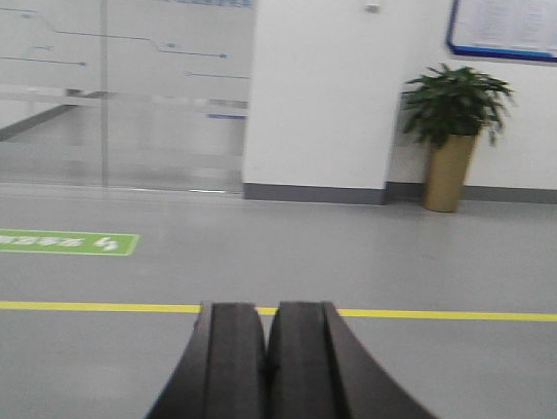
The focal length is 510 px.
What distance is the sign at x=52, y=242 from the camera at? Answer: The sign at x=52, y=242 sits about 240.6 cm away.
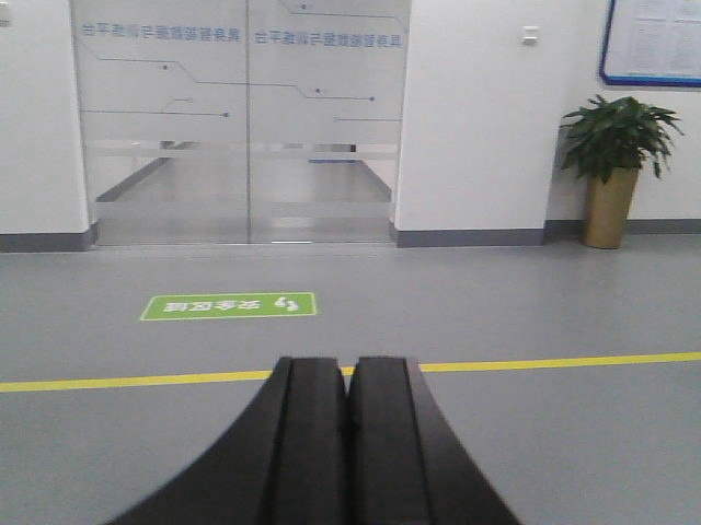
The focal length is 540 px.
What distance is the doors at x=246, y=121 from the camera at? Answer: The doors at x=246, y=121 sits about 308.7 cm away.
